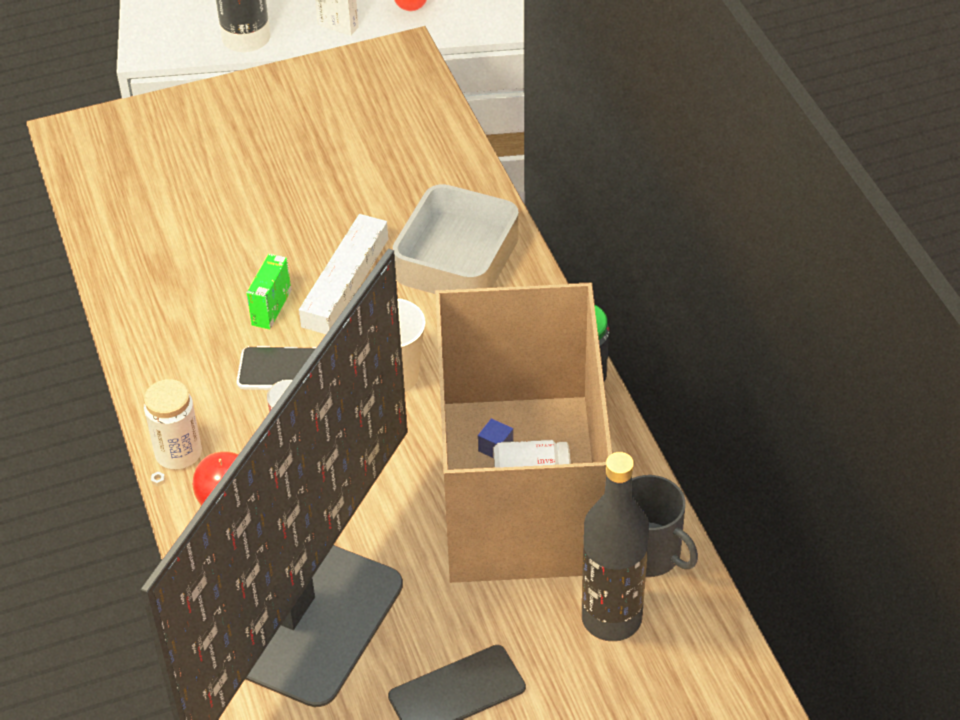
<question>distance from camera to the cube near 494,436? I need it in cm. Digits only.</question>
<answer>255</answer>
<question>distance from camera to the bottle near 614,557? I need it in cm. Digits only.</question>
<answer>225</answer>
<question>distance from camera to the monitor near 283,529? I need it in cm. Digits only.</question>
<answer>222</answer>
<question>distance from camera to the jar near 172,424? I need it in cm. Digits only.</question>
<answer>250</answer>
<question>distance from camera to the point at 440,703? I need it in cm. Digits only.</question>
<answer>231</answer>
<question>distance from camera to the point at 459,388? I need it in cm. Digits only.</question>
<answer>261</answer>
